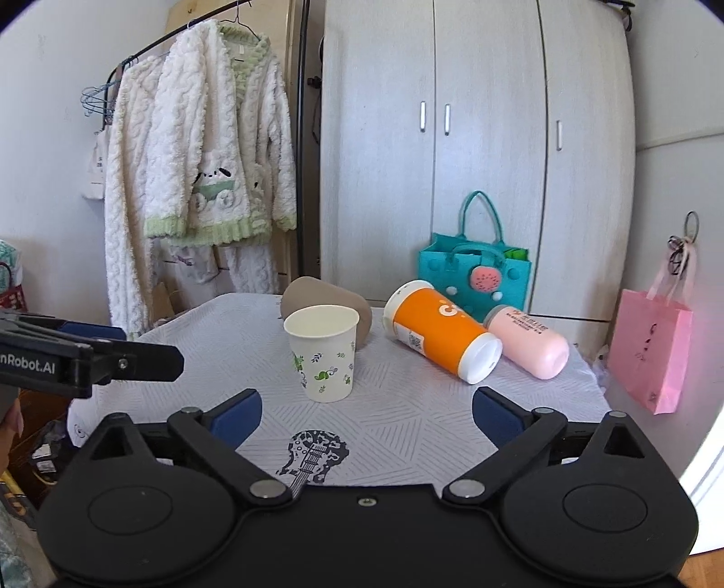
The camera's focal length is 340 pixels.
### Checking: how far is the spot at pixel x=476, y=149 from my camera right now? Tell me briefly.
0.87 m or so.

### Determine whether the spot at pixel x=380, y=434 or the spot at pixel x=260, y=161 is closer to the camera. Tell me briefly.
The spot at pixel x=380, y=434 is nearer.

### Distance of the spot at pixel x=328, y=253 from the lens? Tell me briefly.
I'd say 1.08 m.

### How far from the camera would you say the spot at pixel x=627, y=140 is? Tell me briefly.
The depth is 0.74 m.

### depth of the spot at pixel x=618, y=125
Tell me briefly.
I'd estimate 0.73 m.

